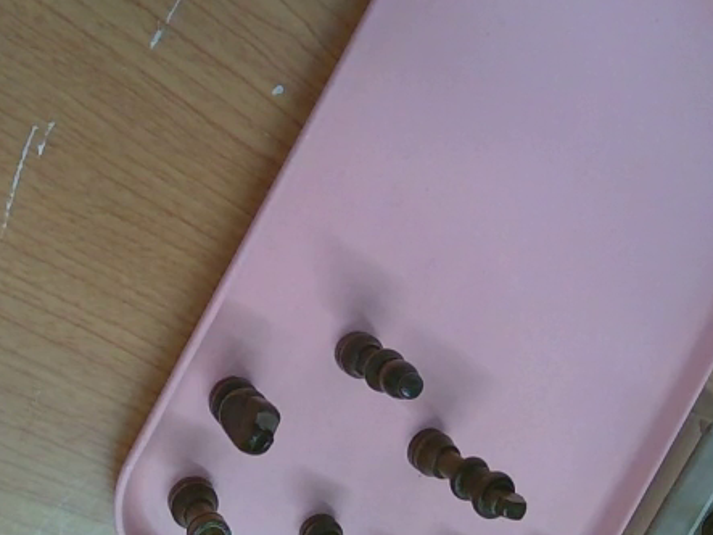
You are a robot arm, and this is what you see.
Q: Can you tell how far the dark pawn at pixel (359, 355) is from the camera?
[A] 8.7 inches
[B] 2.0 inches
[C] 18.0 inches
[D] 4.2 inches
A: A
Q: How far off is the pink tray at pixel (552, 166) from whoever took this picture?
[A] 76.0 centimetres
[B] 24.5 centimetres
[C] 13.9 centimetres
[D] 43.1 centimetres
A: B
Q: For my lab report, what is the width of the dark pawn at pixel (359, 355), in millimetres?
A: 14 millimetres.
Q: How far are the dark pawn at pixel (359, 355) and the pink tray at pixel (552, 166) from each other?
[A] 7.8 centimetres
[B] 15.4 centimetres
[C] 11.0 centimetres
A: C
